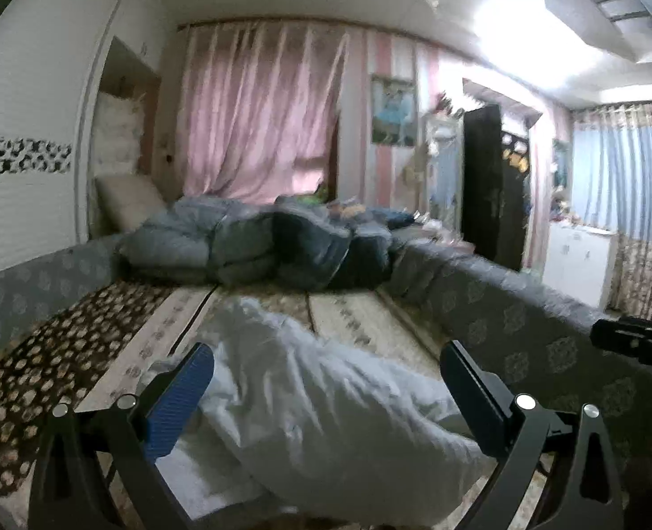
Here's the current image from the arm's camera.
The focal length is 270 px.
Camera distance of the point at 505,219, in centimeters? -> 207.9 cm
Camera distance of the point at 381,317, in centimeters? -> 94.2 cm
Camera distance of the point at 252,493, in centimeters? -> 21.5 cm
